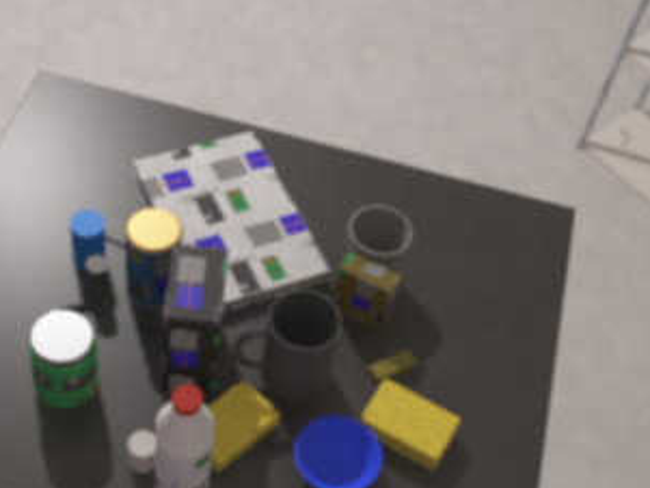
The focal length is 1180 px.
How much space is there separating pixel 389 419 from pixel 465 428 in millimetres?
103

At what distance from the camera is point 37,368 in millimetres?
1279

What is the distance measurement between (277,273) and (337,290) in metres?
0.08

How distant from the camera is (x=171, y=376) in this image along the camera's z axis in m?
1.34

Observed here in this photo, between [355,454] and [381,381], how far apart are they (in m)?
0.11

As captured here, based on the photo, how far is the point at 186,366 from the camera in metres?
1.32

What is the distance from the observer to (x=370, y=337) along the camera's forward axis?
4.759 feet

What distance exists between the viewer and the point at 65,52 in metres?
2.87

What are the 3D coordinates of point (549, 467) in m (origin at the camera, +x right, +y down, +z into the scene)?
(0.448, 0.446, 2.326)

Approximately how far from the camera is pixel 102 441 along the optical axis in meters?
1.32

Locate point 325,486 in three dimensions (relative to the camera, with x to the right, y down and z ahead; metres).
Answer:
(0.000, 0.272, 1.303)

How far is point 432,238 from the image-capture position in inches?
61.52

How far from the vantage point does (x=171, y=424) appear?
3.856 ft
